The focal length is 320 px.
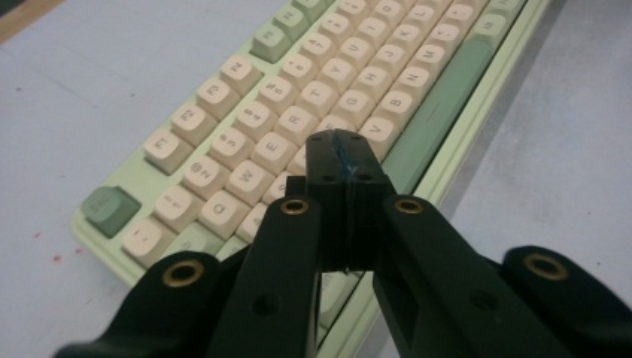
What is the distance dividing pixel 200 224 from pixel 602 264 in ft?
0.577

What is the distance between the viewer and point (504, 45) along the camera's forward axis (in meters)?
0.178

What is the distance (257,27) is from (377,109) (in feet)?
0.479

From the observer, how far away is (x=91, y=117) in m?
0.229

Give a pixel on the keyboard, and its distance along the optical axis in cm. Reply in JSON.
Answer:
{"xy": [246, 112], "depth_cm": 16.2}

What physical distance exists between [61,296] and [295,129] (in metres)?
0.149

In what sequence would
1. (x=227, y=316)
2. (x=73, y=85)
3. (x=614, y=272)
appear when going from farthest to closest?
(x=73, y=85) → (x=614, y=272) → (x=227, y=316)

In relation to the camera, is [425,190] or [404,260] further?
[425,190]

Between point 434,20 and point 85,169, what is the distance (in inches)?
9.21

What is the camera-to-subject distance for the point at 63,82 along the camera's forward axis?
25.3cm

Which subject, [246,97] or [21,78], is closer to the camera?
[246,97]

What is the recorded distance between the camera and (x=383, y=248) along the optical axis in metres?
0.083

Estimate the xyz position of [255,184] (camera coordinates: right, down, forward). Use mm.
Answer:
(-27, 2, 147)

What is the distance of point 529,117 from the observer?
0.585 ft

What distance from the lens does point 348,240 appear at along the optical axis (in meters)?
0.088

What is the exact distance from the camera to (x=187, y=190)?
0.147m

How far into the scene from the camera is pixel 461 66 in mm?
167

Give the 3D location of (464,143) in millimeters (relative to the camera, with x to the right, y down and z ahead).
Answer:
(71, -17, 154)
